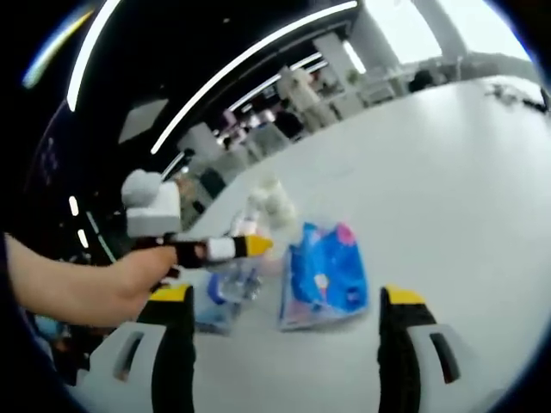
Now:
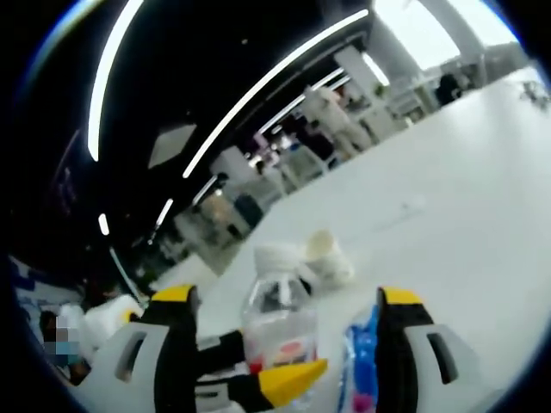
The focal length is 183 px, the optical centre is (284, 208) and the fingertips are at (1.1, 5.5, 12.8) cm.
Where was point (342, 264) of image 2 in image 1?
[283, 202]
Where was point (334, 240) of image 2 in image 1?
[276, 182]
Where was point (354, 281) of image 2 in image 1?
[295, 219]
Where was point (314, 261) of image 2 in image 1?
[259, 198]
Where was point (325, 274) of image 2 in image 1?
[268, 211]
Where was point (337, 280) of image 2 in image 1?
[279, 216]
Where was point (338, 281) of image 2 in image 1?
[281, 218]
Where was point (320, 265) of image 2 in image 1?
[264, 203]
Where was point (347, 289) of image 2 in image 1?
[290, 227]
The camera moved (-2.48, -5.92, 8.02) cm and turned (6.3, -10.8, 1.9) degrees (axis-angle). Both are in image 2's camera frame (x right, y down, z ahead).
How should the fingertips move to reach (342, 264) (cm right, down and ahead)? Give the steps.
Match in image 1: (283, 202)
Lens distortion: too large to triangulate
Estimated depth ≈ 26.2 cm
Right of the camera ≈ 8.8 cm
Down from the camera ≈ 8.6 cm
From the fingertips = (right, down, depth) - fingertips = (8.8, 8.6, 26.2) - (1.1, 5.5, 12.8) = (7.7, 3.1, 13.4) cm
If I closed now, would that point be between the fingertips? no
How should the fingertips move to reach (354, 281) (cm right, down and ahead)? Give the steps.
Match in image 1: (295, 219)
Lens distortion: too large to triangulate
Estimated depth ≈ 26.5 cm
Right of the camera ≈ 11.2 cm
Down from the camera ≈ 11.8 cm
From the fingertips = (right, down, depth) - fingertips = (11.2, 11.8, 26.5) - (1.1, 5.5, 12.8) = (10.1, 6.3, 13.7) cm
If I closed now, would that point be between the fingertips? no
